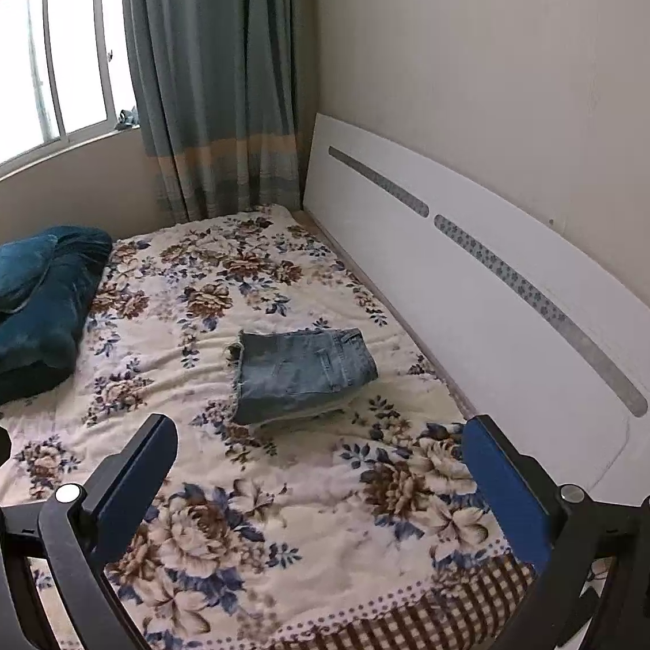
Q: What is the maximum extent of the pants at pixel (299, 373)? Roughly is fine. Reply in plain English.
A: In the real world, the longest dimension of the pants at pixel (299, 373) is about 0.33 meters.
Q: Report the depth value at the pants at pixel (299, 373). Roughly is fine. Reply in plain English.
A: The distance from the camera to the pants at pixel (299, 373) is 0.82 meters.
